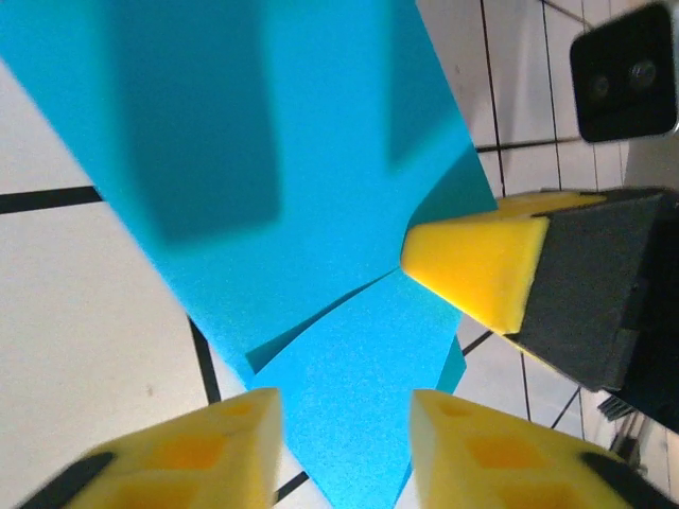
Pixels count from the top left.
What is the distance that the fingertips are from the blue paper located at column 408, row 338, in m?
Roughly 0.057 m
